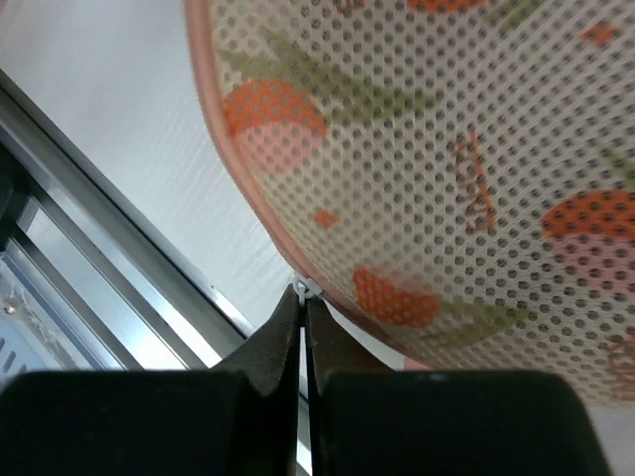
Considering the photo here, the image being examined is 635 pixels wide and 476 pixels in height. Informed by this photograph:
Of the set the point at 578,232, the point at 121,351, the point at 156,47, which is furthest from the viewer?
the point at 121,351

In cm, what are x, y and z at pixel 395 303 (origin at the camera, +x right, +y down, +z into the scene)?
(2.1, 1.8, 11.3)

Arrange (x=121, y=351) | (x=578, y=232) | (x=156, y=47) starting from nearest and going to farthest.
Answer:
(x=578, y=232), (x=156, y=47), (x=121, y=351)

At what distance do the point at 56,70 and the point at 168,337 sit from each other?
0.148 metres

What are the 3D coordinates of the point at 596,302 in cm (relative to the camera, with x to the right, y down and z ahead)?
(6.4, 1.5, 9.6)

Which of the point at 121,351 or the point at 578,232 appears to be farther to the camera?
the point at 121,351

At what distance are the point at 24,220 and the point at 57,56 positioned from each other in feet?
0.296

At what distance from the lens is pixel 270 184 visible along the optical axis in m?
0.115

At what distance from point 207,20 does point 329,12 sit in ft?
0.105

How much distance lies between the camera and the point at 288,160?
0.112 m

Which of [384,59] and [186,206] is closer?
[384,59]

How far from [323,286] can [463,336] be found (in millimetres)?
40

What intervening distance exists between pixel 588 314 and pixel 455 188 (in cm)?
4.2

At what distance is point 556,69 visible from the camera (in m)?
0.096

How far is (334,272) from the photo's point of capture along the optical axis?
0.118 metres

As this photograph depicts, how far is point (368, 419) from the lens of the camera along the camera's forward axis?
0.107ft

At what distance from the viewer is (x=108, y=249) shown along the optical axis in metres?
0.208

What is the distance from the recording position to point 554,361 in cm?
10.0

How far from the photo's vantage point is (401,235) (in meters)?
0.109

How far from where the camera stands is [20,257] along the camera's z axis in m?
0.230

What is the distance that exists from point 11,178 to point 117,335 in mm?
100

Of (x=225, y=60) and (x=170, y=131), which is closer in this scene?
(x=225, y=60)

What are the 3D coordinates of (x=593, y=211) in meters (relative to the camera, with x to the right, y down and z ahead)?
(0.062, -0.006, 0.094)
